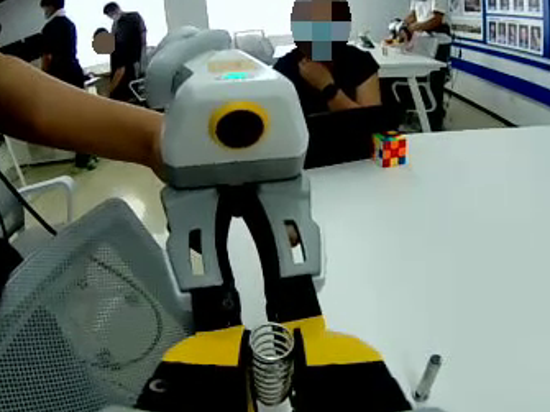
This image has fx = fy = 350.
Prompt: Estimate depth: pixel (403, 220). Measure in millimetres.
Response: 506 millimetres

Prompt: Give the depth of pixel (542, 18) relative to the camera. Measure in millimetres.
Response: 1912 millimetres

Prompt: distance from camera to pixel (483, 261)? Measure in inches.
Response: 15.5 inches

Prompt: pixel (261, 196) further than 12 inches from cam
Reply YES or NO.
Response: NO

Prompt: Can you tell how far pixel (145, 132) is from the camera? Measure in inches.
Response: 9.8 inches

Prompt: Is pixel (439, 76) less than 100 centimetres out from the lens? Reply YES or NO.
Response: NO

